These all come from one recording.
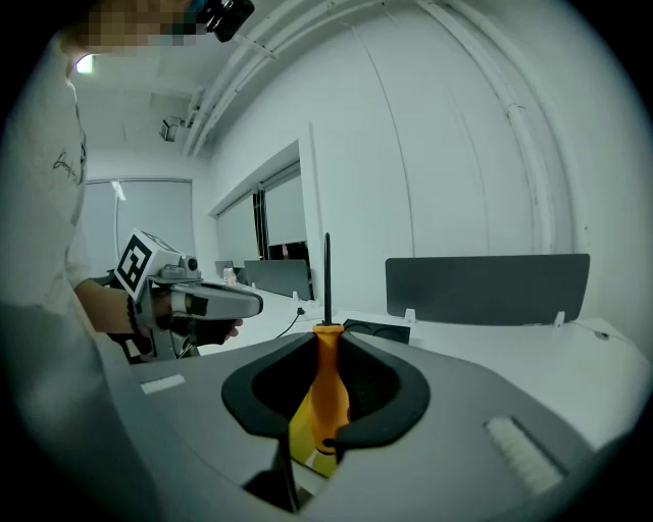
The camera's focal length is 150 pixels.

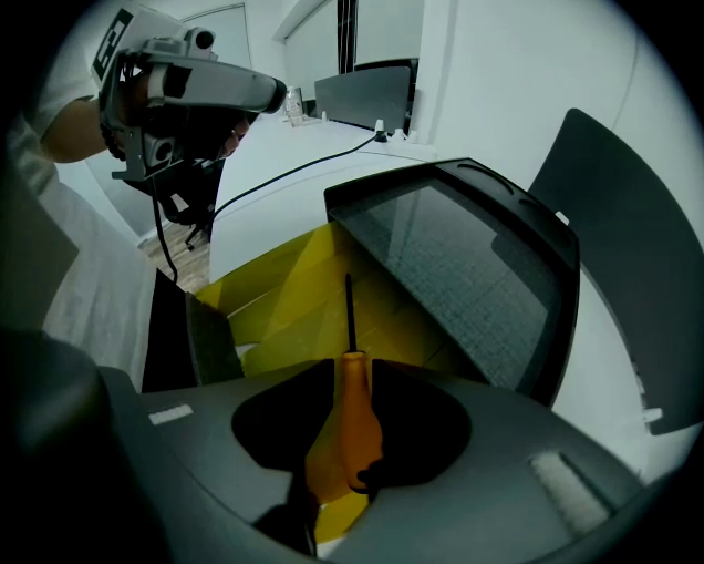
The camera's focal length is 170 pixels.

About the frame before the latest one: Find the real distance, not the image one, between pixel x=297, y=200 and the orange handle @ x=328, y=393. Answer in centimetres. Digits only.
123.7
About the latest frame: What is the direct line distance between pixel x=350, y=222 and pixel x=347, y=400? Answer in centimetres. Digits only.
13.2
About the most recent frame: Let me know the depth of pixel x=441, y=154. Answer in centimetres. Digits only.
44.7
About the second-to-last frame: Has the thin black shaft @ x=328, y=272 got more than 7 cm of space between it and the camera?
yep
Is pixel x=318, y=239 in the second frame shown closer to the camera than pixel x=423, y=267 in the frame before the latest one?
yep
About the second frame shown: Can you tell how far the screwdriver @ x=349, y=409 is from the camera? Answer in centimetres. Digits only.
9.9
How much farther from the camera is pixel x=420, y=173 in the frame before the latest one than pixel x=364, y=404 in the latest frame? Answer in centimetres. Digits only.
42.7
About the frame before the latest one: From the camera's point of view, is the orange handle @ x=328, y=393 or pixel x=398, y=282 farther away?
pixel x=398, y=282
